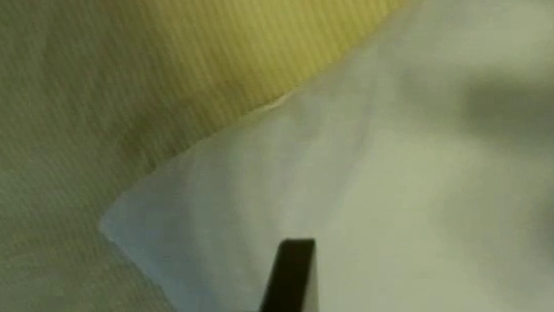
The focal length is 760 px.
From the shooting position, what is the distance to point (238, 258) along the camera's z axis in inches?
20.85

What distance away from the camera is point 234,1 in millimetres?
611

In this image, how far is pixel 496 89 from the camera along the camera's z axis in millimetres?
406

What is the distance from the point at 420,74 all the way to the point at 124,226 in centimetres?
28.8

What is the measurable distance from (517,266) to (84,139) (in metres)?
0.417

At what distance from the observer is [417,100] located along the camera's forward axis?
1.413ft

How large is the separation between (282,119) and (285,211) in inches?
2.56

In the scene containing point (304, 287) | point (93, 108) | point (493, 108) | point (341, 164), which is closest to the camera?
point (304, 287)

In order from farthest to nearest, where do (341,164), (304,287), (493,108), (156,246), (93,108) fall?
(93,108) → (156,246) → (341,164) → (493,108) → (304,287)

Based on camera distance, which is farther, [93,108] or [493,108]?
[93,108]

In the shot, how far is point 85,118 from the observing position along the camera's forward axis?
0.693 meters

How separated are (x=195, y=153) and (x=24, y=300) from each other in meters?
0.324

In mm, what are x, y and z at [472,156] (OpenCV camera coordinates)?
(111, 0, 421)

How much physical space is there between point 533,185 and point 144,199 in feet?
1.009

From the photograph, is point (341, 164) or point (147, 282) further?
point (147, 282)

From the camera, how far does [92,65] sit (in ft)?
2.197

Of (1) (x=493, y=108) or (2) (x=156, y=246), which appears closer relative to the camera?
(1) (x=493, y=108)

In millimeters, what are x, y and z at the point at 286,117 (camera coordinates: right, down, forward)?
(7, -26, 516)

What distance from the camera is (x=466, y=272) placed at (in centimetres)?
44.7

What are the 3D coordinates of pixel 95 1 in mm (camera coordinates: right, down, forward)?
(-143, -124, 644)

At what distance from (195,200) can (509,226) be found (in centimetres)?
23.1

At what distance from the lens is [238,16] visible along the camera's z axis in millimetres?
614

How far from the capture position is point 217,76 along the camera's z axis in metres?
0.642
